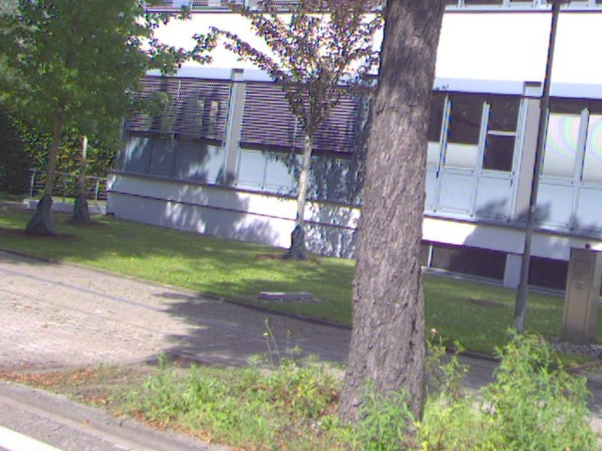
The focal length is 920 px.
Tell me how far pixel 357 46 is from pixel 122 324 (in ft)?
42.1

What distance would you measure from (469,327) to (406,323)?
6.12m

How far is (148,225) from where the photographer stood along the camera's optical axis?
2374 cm

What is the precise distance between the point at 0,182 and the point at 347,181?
13.2 metres

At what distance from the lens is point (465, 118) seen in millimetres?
23994

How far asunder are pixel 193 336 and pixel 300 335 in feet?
4.17

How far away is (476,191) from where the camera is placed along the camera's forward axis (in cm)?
1904

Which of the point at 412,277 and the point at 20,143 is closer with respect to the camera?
the point at 412,277

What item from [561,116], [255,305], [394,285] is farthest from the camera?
[561,116]

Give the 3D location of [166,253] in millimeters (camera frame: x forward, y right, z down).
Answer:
(16807, -2340, 475)

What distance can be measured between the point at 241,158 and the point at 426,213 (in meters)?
17.7

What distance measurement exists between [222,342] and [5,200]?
20.4m

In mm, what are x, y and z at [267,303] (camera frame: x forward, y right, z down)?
(11878, -398, 956)

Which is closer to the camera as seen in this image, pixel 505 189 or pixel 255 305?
pixel 255 305

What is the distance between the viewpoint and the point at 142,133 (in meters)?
25.8

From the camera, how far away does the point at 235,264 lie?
16.3 m

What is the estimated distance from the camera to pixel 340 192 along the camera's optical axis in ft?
69.8

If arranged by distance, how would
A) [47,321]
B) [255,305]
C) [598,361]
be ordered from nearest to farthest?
[47,321] < [598,361] < [255,305]

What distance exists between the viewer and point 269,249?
19.8m

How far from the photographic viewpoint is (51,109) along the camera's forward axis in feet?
57.0

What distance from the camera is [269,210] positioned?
22481 millimetres

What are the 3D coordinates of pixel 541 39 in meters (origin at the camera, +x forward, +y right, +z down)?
(18.15, 4.88, -3.64)

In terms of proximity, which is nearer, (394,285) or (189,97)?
(394,285)
